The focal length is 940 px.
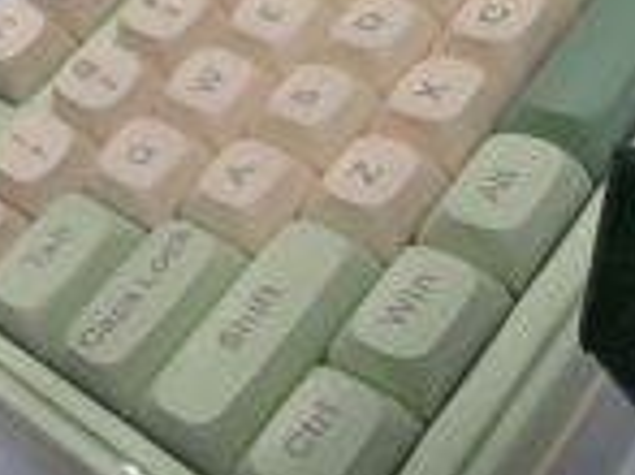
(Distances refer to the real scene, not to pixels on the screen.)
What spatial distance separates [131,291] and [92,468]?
28 mm

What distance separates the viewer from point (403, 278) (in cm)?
13.7

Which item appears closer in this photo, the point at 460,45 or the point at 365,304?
the point at 365,304

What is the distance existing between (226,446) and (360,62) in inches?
2.82

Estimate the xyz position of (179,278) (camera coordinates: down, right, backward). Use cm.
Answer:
(0.6, -2.2, -14.4)

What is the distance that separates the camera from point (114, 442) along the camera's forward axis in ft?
0.445

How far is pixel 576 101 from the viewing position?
0.150 meters

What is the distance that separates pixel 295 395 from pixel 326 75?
59mm

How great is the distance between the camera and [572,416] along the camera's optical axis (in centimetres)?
14.1

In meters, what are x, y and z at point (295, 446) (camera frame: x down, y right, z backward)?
(0.028, -0.003, -0.125)

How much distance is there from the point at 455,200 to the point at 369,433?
0.039 meters

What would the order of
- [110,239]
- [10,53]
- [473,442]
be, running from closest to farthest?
[473,442] < [110,239] < [10,53]

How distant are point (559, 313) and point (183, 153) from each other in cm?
6.6

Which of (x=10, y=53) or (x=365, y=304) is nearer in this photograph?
(x=365, y=304)

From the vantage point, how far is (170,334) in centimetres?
14.1

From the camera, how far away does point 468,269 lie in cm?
13.5

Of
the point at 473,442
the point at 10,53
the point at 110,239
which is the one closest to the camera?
the point at 473,442

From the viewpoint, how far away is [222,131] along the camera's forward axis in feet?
0.538

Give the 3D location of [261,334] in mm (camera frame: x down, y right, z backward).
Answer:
(14, -8, -135)

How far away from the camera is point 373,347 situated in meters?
0.131

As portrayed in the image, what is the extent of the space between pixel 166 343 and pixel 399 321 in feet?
0.116

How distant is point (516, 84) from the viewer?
0.159 m

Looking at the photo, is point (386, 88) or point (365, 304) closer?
point (365, 304)
